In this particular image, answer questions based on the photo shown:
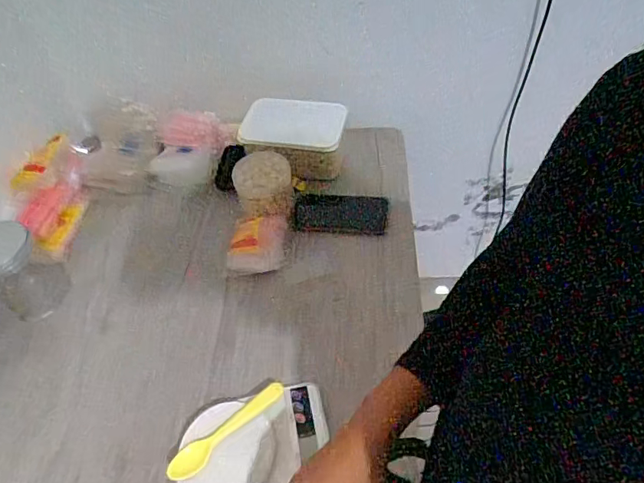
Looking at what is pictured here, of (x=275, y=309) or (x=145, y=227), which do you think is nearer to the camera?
(x=275, y=309)

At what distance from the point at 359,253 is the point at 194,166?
0.345 meters

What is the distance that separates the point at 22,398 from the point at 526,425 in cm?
65.6

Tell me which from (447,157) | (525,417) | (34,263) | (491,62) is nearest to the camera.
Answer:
(525,417)

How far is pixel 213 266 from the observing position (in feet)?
2.393

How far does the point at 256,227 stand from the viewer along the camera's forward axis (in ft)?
2.470

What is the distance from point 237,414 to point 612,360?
42.1cm

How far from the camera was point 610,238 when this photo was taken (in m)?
0.342

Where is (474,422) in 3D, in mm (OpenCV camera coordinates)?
(134, 157, 418)

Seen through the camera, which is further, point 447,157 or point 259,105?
point 447,157

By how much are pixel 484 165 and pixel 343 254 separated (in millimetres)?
535

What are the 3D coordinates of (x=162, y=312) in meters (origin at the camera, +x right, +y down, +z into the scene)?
(-0.239, 0.105, 0.731)

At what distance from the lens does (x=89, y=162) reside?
84.9 centimetres

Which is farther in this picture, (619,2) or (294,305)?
(619,2)

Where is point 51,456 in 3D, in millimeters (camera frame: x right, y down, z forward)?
(-349, 276, 647)

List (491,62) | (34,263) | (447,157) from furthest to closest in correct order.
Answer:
1. (447,157)
2. (491,62)
3. (34,263)

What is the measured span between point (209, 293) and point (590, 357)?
52.3 centimetres

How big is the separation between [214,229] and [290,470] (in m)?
0.374

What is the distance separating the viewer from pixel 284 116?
902mm

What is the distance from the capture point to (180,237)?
0.803 meters

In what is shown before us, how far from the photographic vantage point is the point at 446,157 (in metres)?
1.065

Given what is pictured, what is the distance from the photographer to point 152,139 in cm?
84.5

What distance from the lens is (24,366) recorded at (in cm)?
70.0
